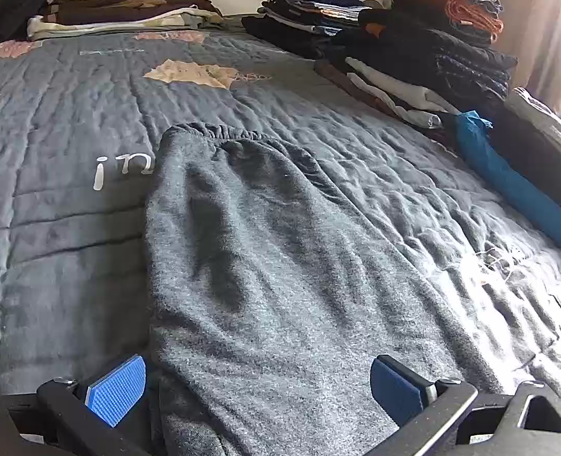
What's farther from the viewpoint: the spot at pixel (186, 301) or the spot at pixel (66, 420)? The spot at pixel (186, 301).
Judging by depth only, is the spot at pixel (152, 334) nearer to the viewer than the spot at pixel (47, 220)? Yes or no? Yes.
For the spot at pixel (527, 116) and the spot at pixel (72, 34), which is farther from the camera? The spot at pixel (72, 34).
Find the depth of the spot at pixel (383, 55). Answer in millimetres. 770 mm.
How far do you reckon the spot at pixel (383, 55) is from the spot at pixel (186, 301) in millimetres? 745 mm.
